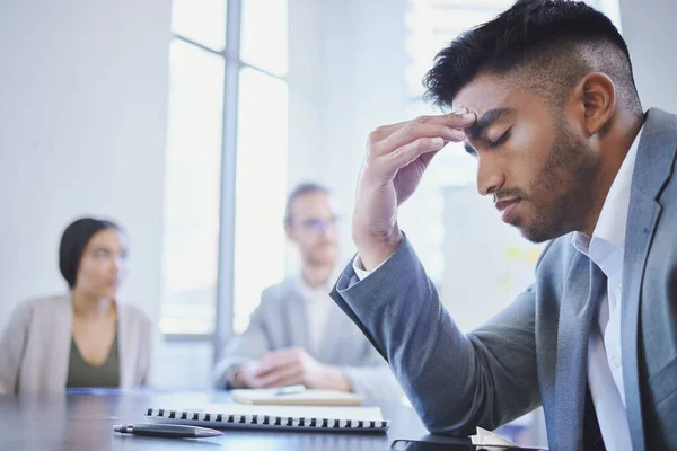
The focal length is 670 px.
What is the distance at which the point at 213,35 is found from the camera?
4289mm

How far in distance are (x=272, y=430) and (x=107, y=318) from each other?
2.19m

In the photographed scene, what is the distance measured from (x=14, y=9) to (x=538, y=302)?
303cm

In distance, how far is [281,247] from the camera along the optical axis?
181 inches

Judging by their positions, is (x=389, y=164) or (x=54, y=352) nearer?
(x=389, y=164)

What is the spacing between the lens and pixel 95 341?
283cm

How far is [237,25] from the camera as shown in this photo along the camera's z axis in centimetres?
441

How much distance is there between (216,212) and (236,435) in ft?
11.4

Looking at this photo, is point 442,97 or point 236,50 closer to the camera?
point 442,97

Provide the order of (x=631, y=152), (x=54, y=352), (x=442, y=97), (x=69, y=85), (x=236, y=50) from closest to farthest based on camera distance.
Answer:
(x=631, y=152) < (x=442, y=97) < (x=54, y=352) < (x=69, y=85) < (x=236, y=50)

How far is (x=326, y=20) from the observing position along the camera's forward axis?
499cm

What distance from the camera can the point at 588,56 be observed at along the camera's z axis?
1.07 m

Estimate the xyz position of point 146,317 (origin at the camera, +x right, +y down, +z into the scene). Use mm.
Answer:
(-876, 419, 3035)

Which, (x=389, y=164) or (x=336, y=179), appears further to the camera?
(x=336, y=179)

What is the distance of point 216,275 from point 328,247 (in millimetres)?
1512

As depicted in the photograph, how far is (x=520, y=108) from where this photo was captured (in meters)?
1.04

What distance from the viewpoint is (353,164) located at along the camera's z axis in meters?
4.77

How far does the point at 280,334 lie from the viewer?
8.82ft

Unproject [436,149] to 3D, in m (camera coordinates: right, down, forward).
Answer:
(0.15, -0.12, 1.06)

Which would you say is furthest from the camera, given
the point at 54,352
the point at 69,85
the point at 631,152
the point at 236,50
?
the point at 236,50

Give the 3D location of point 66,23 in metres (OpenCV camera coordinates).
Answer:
(-1.40, -1.04, 3.41)

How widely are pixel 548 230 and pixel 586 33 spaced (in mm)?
332

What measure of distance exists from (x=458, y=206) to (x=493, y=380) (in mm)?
2944
